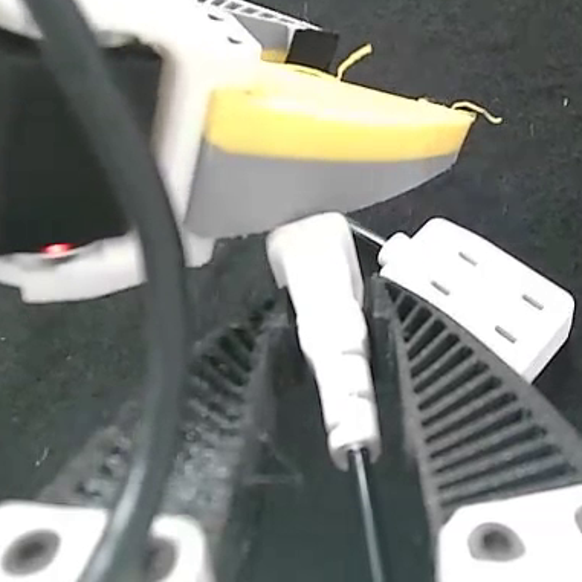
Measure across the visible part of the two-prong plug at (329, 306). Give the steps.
True span ~ 4.1 cm
Edges: (302, 220), (377, 456)
Span in pixels = sqrt((377 - 302)**2 + (456 - 220)**2) = 248 px
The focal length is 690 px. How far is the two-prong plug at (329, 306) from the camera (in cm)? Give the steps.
Distance = focal length * true span / span in pixels = 690 * 4.1 / 248 = 11.4 cm
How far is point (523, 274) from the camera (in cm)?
18.5
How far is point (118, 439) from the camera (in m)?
0.087
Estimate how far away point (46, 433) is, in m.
0.193
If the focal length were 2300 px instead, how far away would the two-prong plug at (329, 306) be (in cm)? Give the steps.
Distance = focal length * true span / span in pixels = 2300 * 4.1 / 248 = 38.0 cm
